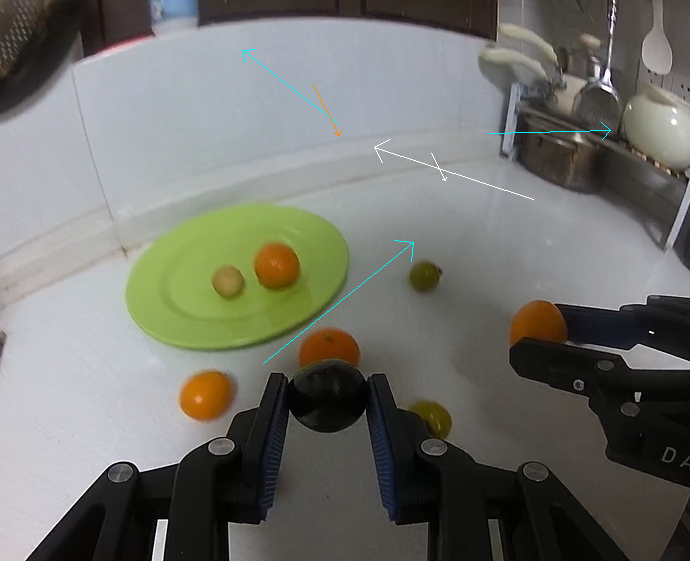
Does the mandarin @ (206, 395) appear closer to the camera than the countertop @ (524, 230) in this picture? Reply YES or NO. YES
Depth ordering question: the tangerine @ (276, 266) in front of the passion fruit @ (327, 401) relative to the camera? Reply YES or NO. NO
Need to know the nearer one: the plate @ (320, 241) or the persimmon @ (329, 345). the persimmon
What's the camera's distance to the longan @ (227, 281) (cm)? 28 centimeters
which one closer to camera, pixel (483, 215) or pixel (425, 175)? pixel (483, 215)
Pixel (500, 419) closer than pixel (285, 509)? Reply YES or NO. NO
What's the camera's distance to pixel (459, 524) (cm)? 5 centimeters
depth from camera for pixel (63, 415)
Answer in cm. 19 centimeters
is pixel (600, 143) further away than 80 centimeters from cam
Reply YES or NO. NO
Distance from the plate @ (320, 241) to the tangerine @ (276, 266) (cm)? 7 centimeters
